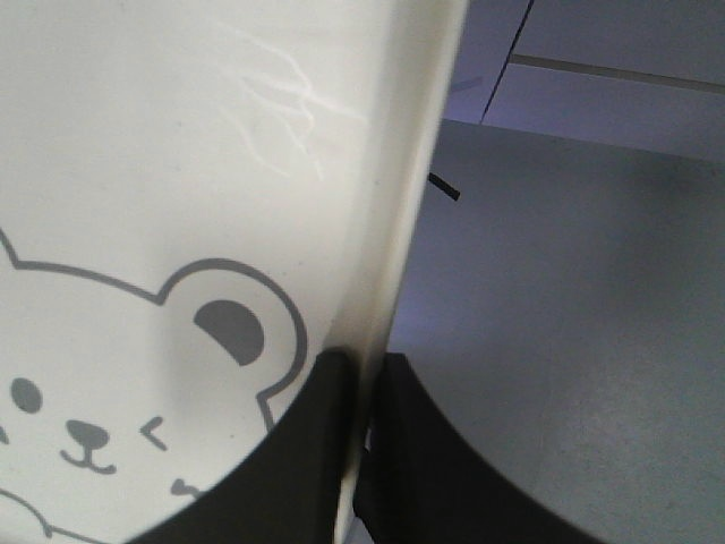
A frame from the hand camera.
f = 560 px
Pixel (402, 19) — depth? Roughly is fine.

That's 10 centimetres.

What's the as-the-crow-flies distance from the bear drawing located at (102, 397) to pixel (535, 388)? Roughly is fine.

roughly 103 centimetres

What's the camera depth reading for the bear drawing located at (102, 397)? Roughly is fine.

That's 15 centimetres.

